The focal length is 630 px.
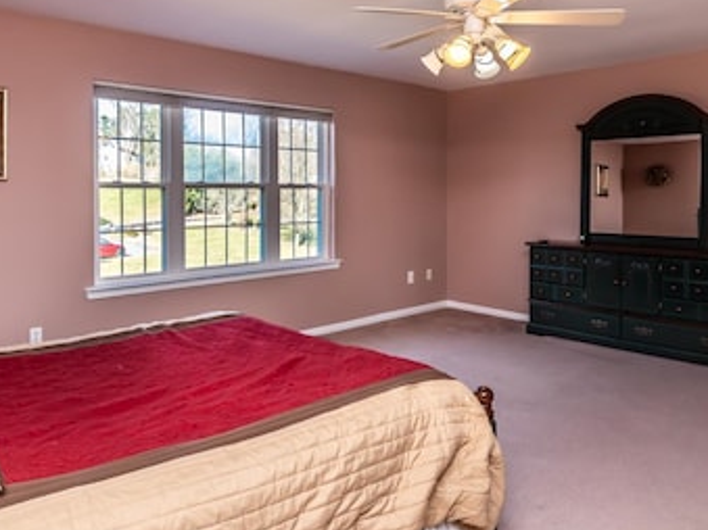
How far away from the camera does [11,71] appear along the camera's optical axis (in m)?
3.36

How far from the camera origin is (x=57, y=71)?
11.7ft

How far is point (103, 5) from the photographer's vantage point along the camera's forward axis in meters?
3.29

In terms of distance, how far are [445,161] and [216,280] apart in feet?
9.89

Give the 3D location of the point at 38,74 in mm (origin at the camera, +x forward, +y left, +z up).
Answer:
(3469, 1888, 1143)

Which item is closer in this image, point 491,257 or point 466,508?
point 466,508

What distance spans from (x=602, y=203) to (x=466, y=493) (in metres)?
4.07

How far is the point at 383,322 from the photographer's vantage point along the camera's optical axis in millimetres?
5874

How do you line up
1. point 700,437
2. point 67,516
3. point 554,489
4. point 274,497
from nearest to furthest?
1. point 67,516
2. point 274,497
3. point 554,489
4. point 700,437

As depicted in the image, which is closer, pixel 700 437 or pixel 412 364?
pixel 412 364

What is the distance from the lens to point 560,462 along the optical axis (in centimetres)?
313

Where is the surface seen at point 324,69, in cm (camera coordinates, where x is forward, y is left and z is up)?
(515, 26, 165)

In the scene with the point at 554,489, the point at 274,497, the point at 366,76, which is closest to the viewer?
the point at 274,497

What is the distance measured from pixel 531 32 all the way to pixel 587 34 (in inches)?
15.3

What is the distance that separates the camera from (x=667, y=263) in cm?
486

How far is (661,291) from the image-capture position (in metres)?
4.91

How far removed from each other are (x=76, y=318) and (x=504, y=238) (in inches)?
158

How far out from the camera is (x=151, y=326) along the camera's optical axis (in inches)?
113

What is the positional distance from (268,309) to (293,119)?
1.57 metres

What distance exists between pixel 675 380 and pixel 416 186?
2754 millimetres

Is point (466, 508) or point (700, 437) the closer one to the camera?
point (466, 508)

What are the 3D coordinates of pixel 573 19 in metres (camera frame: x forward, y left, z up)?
(2.72, -0.92, 1.05)

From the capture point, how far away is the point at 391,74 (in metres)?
5.46
